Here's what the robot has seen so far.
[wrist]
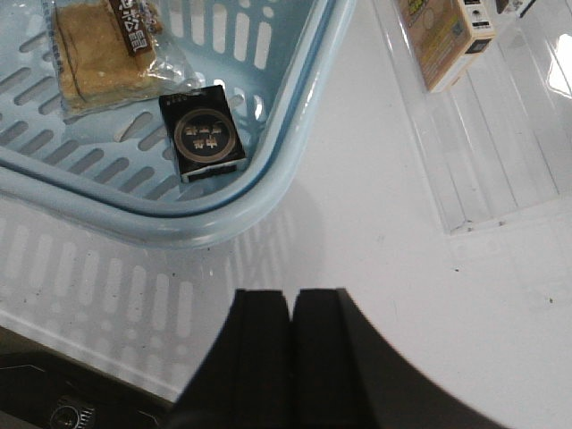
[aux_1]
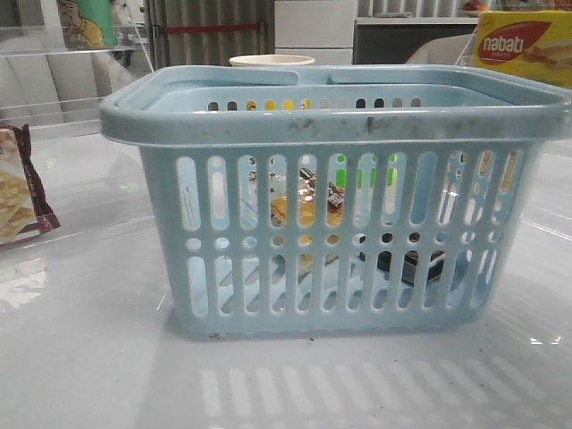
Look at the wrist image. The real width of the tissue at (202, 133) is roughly 54 millimeters.
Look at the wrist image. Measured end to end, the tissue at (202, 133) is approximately 75 millimeters.
